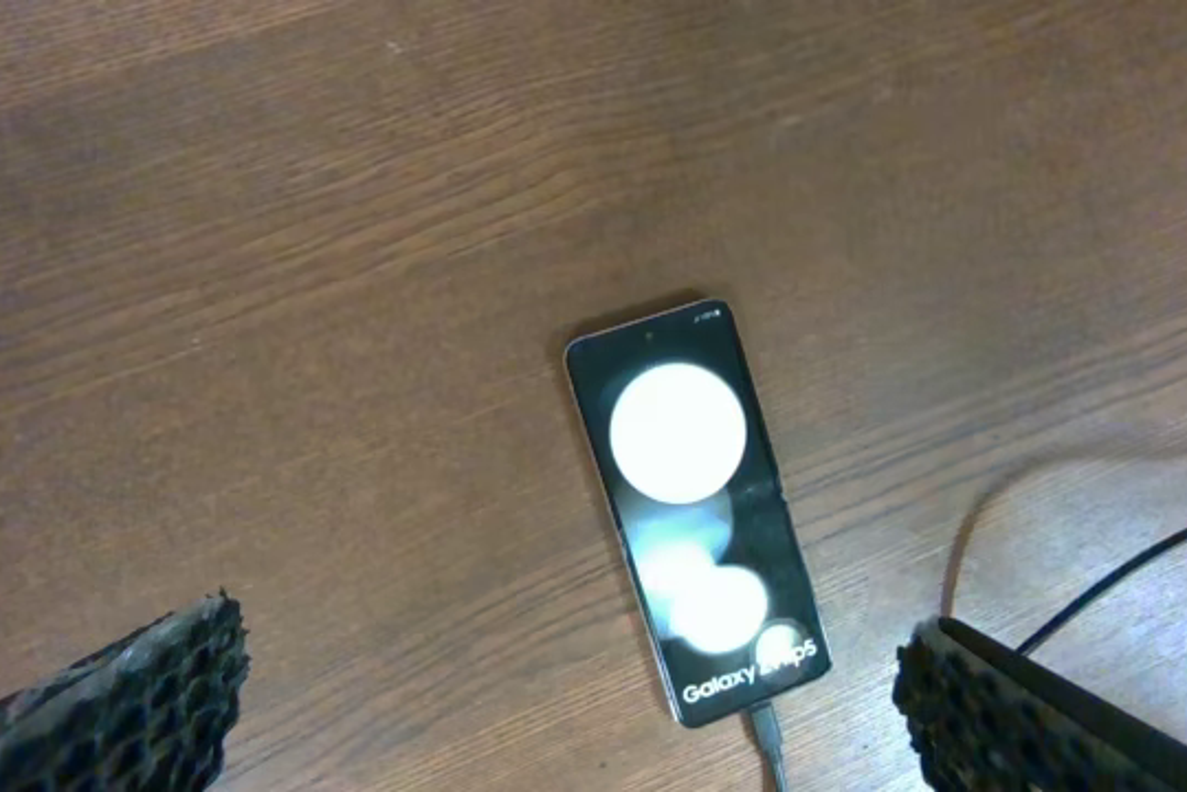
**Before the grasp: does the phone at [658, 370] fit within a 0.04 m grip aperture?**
no

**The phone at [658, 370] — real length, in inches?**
Best guess, 6.4 in.

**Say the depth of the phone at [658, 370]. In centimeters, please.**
Looks like 28.5 cm.

